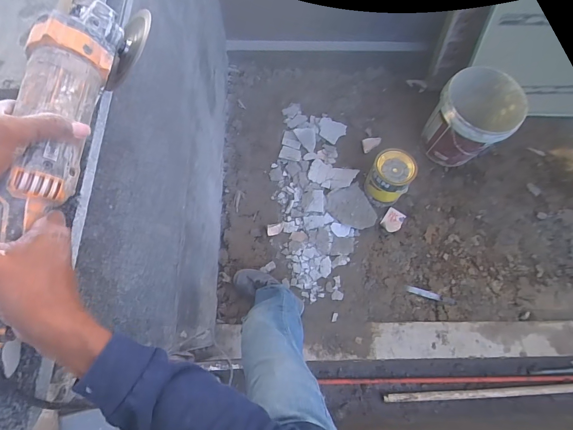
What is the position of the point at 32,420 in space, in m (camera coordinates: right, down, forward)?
(-0.232, 0.187, 0.302)

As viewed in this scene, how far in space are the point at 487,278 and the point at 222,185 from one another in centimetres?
108.7

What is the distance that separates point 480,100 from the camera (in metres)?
1.25

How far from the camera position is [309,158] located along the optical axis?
1421 mm

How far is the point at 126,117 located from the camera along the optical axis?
0.52 m

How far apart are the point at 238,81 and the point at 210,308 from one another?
3.281ft

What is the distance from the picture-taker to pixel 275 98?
1.51 metres

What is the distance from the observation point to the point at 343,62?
1512mm

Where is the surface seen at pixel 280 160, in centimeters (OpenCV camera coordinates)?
(-2.6, -23.4, 141.5)

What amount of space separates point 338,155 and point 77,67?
1.18 metres

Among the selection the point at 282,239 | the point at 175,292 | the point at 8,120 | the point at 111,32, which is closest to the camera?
the point at 8,120

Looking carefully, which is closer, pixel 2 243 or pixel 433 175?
pixel 2 243

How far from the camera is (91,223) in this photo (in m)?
0.42

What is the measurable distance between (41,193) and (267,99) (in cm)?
131.8

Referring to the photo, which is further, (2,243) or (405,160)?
(405,160)

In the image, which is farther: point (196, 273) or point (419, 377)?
point (419, 377)

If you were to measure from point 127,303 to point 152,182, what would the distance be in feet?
0.74

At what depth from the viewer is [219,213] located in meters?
1.31

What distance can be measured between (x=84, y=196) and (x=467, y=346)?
4.244 ft

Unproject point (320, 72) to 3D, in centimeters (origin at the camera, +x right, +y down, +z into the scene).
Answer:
(15.6, -65.7, 152.9)

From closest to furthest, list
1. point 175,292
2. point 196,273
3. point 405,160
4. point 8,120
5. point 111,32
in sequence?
point 8,120, point 111,32, point 175,292, point 196,273, point 405,160

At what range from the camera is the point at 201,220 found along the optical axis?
40.18 inches

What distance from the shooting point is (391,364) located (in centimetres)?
140.1
